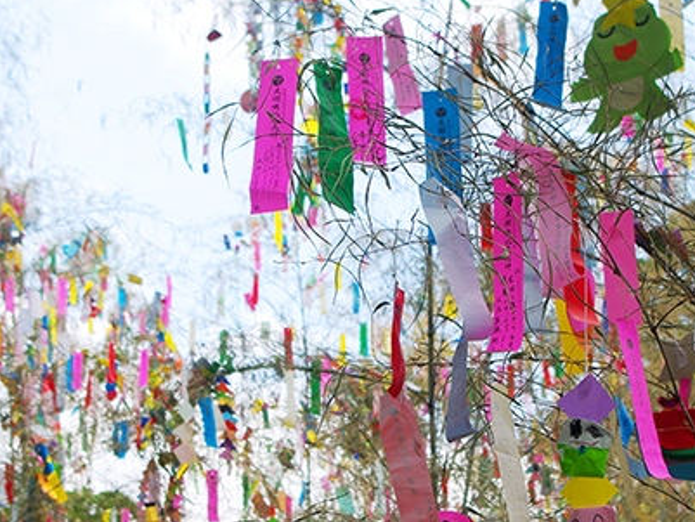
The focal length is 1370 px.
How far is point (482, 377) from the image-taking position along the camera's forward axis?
2.02 meters

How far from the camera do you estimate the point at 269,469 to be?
5.84 metres

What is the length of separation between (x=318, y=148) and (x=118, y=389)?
4.69 metres

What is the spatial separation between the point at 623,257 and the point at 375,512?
3.15 m

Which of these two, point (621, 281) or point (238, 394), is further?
point (238, 394)

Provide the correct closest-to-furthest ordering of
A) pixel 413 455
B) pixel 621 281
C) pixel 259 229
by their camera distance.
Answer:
pixel 621 281 < pixel 413 455 < pixel 259 229

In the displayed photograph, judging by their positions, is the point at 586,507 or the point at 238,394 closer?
the point at 586,507

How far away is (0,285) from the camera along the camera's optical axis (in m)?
6.14

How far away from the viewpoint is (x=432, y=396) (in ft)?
9.37

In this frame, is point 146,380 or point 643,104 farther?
point 146,380

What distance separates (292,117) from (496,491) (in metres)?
2.23

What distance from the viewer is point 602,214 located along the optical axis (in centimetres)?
168

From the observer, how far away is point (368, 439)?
4.31 meters

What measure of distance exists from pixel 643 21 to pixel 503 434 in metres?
0.60

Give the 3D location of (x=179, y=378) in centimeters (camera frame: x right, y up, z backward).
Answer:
(-71, -50, -584)

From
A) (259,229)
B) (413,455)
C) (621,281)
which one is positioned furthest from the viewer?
(259,229)

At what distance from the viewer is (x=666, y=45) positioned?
1730 mm

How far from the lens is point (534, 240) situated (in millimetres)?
1791

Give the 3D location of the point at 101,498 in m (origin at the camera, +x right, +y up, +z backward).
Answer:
(-1.59, -1.54, -8.86)

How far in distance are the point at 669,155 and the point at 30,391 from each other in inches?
195

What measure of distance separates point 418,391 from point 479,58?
1.83 metres

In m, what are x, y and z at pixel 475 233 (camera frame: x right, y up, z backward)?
(0.19, 0.04, -1.99)

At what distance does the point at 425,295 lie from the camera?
11.7 feet
